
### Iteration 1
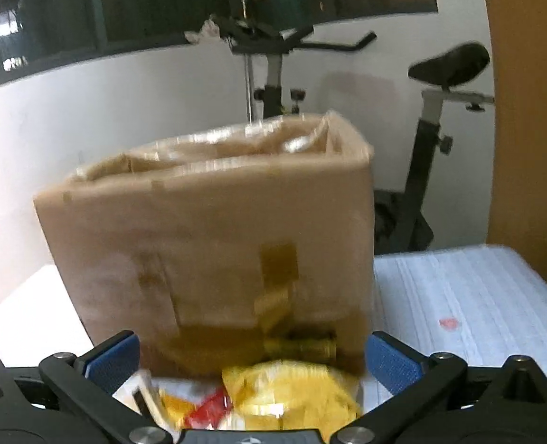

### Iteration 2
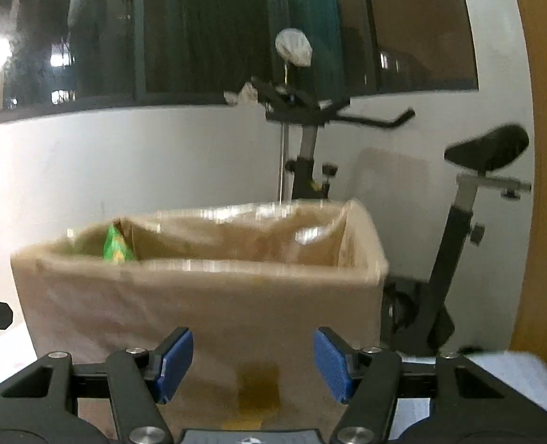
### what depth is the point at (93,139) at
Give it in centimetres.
109.9 centimetres.

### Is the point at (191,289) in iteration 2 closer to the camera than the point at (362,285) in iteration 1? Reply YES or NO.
YES.

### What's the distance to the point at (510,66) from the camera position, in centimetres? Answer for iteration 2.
85.3 centimetres.

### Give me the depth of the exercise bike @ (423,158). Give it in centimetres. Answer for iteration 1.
94.3 centimetres.

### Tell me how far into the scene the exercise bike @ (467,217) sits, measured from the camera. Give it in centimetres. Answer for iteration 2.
82.1 centimetres.

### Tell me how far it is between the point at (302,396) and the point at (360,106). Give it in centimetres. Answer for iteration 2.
130.1 centimetres.

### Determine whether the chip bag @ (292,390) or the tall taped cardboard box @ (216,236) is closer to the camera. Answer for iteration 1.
The chip bag.

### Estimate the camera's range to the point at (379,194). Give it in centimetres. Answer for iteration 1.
112.1 centimetres.

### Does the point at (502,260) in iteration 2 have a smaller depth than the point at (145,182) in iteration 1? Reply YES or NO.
NO.

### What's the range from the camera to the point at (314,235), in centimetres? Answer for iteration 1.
26.6 centimetres.

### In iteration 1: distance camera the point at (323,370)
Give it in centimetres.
25.4 centimetres.

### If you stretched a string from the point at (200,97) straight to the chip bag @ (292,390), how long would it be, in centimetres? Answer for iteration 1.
141.2 centimetres.

